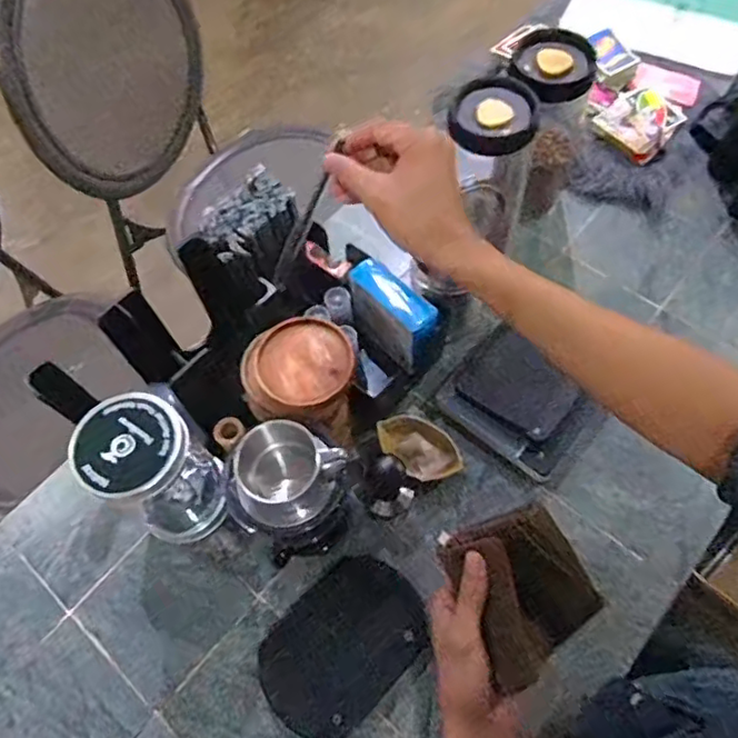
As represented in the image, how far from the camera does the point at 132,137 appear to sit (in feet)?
3.52

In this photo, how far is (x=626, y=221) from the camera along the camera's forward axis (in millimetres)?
866

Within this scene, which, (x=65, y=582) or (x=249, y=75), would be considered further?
(x=249, y=75)

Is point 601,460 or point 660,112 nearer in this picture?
point 601,460

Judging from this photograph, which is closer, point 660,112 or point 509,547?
point 509,547

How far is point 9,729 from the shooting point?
0.63 meters

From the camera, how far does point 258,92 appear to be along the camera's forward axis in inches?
90.90

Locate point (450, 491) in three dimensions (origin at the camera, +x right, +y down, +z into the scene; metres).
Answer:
(0.094, 0.141, 0.716)

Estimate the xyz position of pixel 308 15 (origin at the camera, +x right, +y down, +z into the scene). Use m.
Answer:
(-0.233, -1.362, 2.404)

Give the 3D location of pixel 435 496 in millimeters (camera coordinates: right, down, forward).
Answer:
(76, 146, 715)

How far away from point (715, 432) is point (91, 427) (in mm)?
475

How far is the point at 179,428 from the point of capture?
19.86 inches

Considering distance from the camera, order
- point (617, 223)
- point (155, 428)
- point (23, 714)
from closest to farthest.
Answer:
1. point (155, 428)
2. point (23, 714)
3. point (617, 223)

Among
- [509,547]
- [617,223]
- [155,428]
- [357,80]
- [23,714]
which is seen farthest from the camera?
[357,80]

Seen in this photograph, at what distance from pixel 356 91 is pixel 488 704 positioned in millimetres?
2021

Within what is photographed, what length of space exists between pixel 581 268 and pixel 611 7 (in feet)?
1.82

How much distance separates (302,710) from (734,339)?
26.48 inches

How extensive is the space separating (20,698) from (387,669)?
38.1cm

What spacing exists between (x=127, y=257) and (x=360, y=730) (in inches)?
37.51

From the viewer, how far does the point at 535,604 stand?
455mm

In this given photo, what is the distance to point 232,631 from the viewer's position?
0.66 meters

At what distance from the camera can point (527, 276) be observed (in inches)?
18.78

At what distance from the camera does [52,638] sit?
668mm
